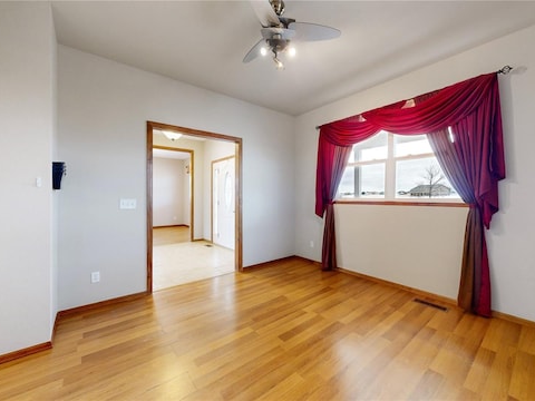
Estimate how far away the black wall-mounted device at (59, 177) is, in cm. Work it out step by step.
Opposite edges: (59, 161), (59, 190)
Actual span ≈ 24.3 cm
Span in the image = 190 - 161 = 29 px
Focal length ≈ 240 px
Distance = focal length · actual span / span in the image = 240 · 24.3 / 29 = 201.1 cm
